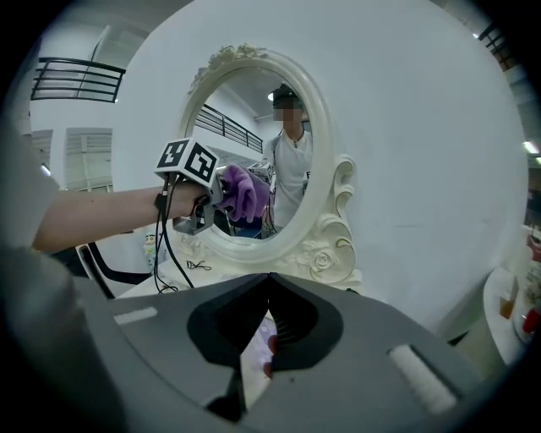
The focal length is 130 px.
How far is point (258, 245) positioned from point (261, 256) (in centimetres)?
3.5

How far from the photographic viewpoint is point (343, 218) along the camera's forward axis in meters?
0.265

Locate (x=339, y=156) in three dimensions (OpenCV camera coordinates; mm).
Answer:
(141, -119, 232)

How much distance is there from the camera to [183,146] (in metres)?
0.167

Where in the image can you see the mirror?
[326, 245]

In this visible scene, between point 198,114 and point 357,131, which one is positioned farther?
point 198,114

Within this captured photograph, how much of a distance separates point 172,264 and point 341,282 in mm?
617

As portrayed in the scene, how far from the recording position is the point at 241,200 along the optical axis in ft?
1.081

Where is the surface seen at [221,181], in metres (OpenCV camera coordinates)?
(-0.106, -0.071, 0.264)

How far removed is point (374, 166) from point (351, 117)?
0.116 metres

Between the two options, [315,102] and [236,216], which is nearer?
[315,102]

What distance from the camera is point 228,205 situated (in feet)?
1.077

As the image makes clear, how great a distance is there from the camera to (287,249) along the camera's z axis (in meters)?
0.325

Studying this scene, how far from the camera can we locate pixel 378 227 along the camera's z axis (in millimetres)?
247

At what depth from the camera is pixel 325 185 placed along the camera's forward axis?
0.256 metres

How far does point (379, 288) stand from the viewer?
270mm

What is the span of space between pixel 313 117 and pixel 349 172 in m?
0.139

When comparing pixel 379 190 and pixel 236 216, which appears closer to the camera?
pixel 379 190

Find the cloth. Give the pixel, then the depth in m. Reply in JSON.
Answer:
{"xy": [241, 192], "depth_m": 0.320}
